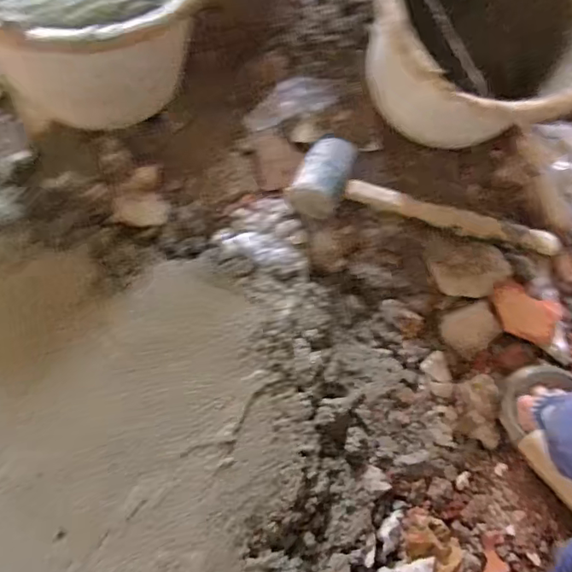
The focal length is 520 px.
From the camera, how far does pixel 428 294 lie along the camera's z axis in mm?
613

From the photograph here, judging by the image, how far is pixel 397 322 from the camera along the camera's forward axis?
612 millimetres

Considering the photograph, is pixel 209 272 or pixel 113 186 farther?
pixel 113 186

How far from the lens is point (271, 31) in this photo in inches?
26.10

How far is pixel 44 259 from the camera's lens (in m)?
0.584

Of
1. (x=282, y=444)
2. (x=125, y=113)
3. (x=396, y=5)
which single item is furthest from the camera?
(x=125, y=113)

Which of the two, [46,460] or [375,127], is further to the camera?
[375,127]

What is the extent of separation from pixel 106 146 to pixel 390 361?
434mm

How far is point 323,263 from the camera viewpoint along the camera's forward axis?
23.91 inches

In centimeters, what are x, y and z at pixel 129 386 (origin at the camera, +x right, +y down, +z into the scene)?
(-16.2, 10.5, 55.8)

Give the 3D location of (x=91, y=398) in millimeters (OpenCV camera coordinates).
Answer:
(-198, 116, 555)

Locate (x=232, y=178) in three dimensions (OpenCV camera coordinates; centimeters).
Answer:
(-6.5, -13.7, 66.0)

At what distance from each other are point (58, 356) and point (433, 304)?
0.420m

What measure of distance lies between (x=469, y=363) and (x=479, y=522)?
172mm

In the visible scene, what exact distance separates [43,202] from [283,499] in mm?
431

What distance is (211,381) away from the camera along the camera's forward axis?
55.6cm

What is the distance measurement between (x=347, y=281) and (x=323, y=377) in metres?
0.120

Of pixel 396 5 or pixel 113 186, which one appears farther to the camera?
pixel 113 186

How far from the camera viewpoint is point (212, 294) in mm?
573

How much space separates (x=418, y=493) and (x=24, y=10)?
1.973 feet

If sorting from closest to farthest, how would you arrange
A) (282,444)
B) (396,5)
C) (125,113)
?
1. (396,5)
2. (282,444)
3. (125,113)

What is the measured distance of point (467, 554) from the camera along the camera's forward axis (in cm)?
54.9

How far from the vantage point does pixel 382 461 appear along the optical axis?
57.2cm
